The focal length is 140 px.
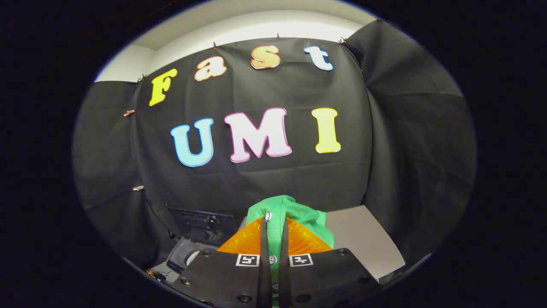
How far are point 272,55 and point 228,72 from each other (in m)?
0.319

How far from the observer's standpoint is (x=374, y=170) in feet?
2.614

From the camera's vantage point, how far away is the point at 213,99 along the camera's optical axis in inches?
28.76

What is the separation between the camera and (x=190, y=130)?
0.751 meters

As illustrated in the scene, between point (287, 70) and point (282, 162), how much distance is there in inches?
26.71

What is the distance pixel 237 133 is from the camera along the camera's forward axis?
776 mm

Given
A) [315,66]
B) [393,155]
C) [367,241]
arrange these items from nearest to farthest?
[367,241] < [393,155] < [315,66]

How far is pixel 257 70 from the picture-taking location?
0.711m

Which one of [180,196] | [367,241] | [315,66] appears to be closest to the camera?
[367,241]

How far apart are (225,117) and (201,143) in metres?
0.240

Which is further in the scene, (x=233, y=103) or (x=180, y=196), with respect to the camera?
(x=180, y=196)

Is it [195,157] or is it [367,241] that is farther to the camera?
[195,157]

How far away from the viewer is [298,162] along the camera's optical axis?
2.709 feet

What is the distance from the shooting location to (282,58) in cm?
69.4

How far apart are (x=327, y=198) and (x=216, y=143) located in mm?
818

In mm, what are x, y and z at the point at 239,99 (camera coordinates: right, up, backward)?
(-226, 416, -742)

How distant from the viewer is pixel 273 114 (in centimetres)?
77.1

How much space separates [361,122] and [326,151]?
1.137 feet

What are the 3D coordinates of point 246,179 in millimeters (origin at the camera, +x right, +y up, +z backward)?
(-185, -139, -825)

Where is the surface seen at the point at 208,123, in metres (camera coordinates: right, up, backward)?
(-0.414, 0.251, -0.755)

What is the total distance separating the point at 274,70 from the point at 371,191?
1.147 metres

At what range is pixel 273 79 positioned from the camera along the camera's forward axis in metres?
0.728
